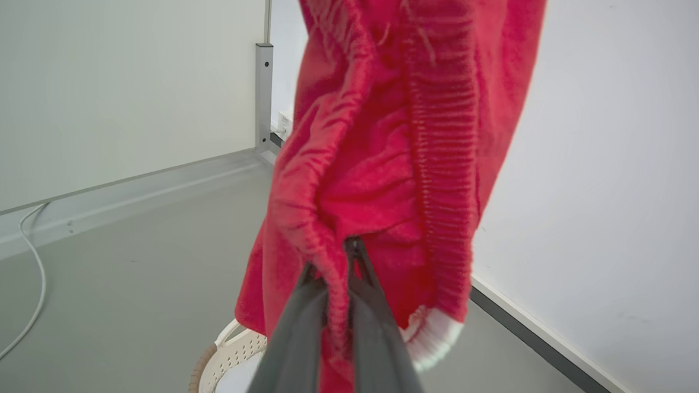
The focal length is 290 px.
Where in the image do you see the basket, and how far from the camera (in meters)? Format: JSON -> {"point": [201, 372], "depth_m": 0.344}
